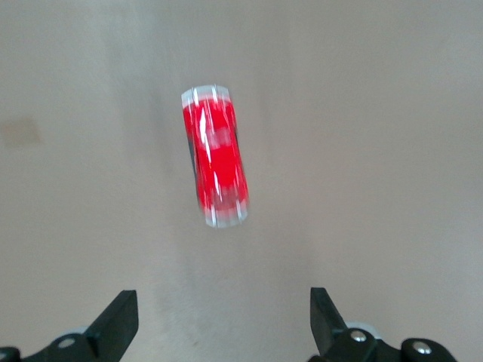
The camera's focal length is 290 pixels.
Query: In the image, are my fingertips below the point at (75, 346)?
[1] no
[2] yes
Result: [1]
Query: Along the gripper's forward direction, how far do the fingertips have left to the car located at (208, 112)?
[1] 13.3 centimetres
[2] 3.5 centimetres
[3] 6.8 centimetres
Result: [3]
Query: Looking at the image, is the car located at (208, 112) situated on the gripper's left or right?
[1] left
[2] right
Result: [1]
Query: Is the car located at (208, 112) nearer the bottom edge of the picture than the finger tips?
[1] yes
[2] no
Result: [2]
